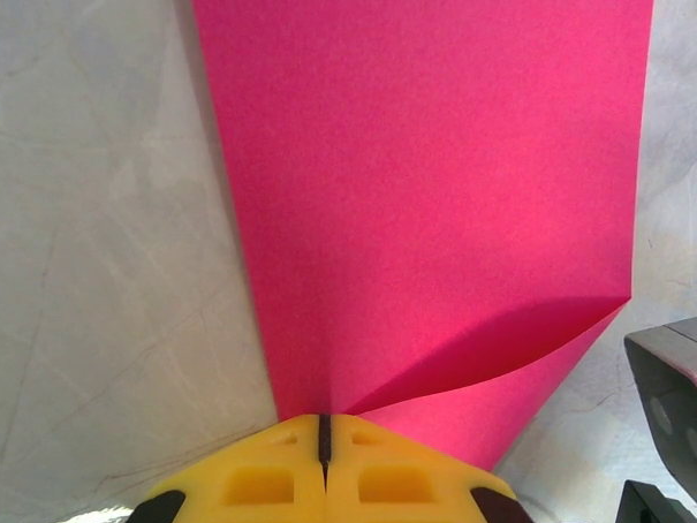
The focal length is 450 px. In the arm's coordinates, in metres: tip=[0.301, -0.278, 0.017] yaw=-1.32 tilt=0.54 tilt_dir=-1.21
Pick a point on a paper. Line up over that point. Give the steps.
Paper: pixel (421, 164)
Where the gripper would land: (321, 434)
Error right in the image ≈ 0.020 m
Error up in the image ≈ 0.054 m
Image right, in the arm's axes = (cos(yaw), sin(yaw)) = (cos(-1.32), sin(-1.32)) = (0.248, -0.969)
Image up, in the arm's axes = (-sin(yaw), cos(yaw)) = (0.969, 0.248)
Move = error right × image right + error up × image up = 0.020 × (0.248, -0.969) + 0.054 × (0.969, 0.248) = (0.057, -0.006) m
New position = tip + move = (0.301, -0.278) + (0.057, -0.006) = (0.358, -0.284) m
Distance to move = √(0.057² + (-0.006)²) = 0.057 m
Lined up before the move (within 0.02 m)? 0.057 ≥ 0.02, so no
